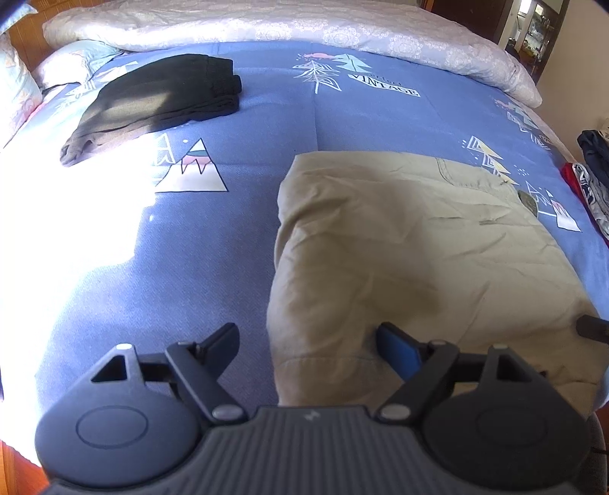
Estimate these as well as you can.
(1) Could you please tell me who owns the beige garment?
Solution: Sorry, the photo can't tell me that.
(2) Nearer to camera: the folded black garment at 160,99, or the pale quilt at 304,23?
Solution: The folded black garment
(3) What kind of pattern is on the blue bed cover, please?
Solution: It is printed with mountains, simple trees and some lettering.
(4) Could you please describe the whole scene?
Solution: A dark gripper reaches over a bed with a blue printed cover, where a beige garment is spread out near the jaws. A folded dark garment lies farther back on the left, more clothes are piled at the right edge, and a pale quilt runs along the far side. Bright sunlight falls across the left part of the bed.
